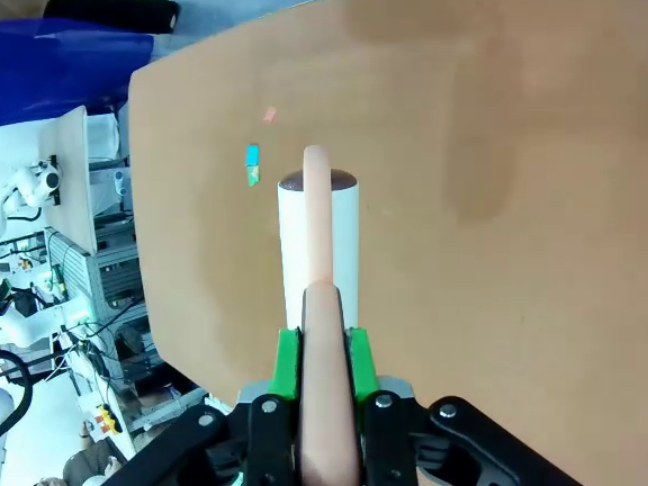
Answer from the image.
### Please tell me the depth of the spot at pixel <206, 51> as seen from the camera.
0.540 m.

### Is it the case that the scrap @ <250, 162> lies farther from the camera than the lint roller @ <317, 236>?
Yep.

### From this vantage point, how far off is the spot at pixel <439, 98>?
0.328 m.

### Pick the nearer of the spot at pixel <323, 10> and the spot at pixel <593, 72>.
The spot at pixel <593, 72>.

